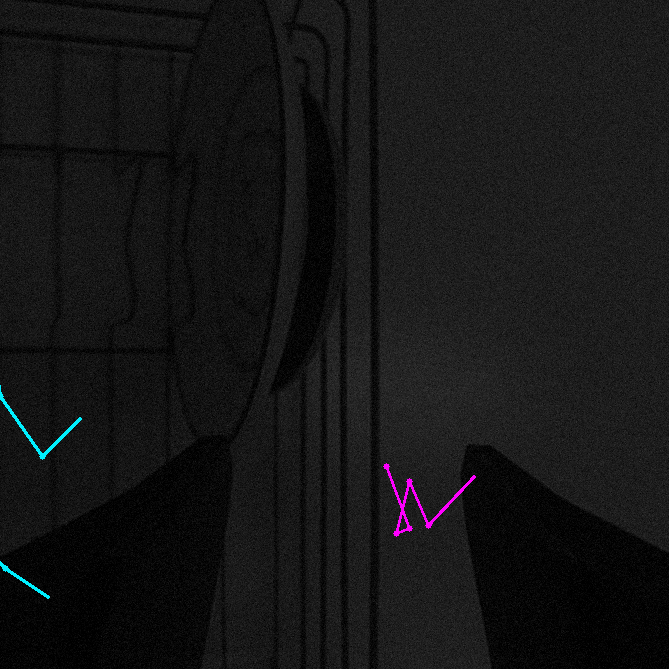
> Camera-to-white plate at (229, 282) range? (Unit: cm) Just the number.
30.9
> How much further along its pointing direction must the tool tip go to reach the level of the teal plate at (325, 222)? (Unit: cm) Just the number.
13.9
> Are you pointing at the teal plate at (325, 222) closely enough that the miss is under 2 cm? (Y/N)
N
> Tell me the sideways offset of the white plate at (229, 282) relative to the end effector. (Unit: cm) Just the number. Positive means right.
-5.2
